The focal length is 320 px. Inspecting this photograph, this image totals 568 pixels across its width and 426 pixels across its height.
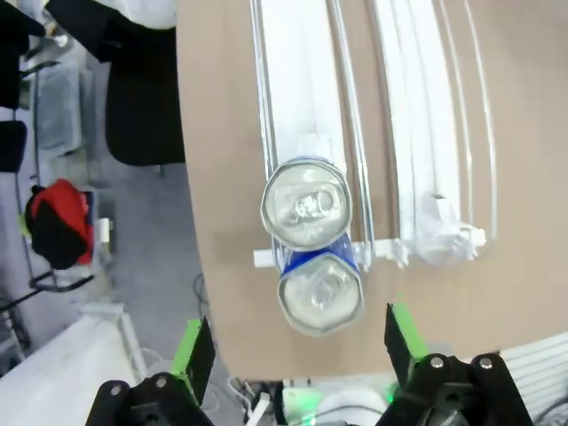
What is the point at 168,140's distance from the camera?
0.817 metres

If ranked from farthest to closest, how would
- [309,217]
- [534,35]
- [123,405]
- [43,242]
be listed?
1. [43,242]
2. [534,35]
3. [309,217]
4. [123,405]

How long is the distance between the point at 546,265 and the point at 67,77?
1.611 metres

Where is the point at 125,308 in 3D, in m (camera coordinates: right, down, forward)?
(-0.759, 0.431, 1.374)

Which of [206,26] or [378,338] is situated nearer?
[206,26]

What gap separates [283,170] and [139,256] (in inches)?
51.74

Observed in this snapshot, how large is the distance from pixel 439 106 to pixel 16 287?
7.476 feet

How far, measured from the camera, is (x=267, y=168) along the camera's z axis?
31.4 cm

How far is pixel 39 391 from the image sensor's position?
0.803m

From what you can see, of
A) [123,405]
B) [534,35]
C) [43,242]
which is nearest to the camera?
[123,405]

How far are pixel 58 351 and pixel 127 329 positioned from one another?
37.6 cm

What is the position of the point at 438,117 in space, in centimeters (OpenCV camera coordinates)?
(15.4, -10.0, 28.5)

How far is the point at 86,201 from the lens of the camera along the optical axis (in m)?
1.142

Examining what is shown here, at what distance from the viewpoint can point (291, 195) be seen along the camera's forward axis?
0.178m

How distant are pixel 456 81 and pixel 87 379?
1542mm

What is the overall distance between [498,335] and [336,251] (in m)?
0.301

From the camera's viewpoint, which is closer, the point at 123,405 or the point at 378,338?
the point at 123,405

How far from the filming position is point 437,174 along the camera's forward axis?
0.295 meters

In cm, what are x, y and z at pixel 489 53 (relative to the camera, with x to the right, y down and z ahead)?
(22.4, -18.0, 26.8)

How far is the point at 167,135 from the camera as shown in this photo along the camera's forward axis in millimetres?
814

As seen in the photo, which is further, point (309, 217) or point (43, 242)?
point (43, 242)

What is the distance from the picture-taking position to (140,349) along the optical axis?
1.415 m

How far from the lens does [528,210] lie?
0.967ft
